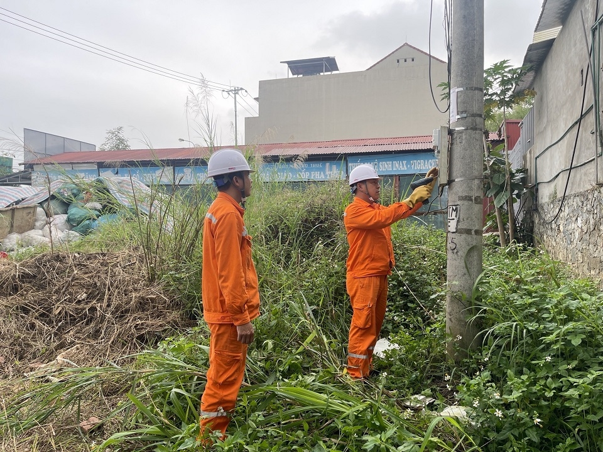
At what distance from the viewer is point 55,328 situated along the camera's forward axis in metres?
4.27

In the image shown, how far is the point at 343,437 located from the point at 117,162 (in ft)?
15.1

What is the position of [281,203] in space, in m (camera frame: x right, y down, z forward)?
(-0.28, -0.31, 5.83)

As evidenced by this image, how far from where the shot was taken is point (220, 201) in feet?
8.96

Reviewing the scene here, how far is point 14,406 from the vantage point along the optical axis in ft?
9.85

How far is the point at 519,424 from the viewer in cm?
211

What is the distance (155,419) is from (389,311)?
2.63 meters

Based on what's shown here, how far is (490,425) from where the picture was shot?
2.18 meters

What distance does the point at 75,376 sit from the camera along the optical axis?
3098 millimetres

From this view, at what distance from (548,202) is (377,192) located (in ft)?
10.7

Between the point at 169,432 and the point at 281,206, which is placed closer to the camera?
the point at 169,432

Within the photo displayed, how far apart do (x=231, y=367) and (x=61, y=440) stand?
1.28m

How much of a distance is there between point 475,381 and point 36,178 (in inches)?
274

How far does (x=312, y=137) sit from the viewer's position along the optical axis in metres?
26.3

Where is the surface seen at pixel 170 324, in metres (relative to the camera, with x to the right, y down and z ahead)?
(-1.32, 1.00, 4.24)

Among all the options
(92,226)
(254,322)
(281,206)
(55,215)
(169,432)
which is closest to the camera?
(169,432)

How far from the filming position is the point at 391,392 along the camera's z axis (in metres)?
3.00

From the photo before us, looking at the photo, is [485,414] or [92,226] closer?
[485,414]

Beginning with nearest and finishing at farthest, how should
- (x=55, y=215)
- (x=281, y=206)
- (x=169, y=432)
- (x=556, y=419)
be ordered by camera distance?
1. (x=556, y=419)
2. (x=169, y=432)
3. (x=281, y=206)
4. (x=55, y=215)

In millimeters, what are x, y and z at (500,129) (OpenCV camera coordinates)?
(5983, -2921, 12609)

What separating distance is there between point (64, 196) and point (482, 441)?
8.68 metres

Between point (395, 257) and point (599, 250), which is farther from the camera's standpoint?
point (395, 257)

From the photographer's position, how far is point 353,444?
2.21 meters
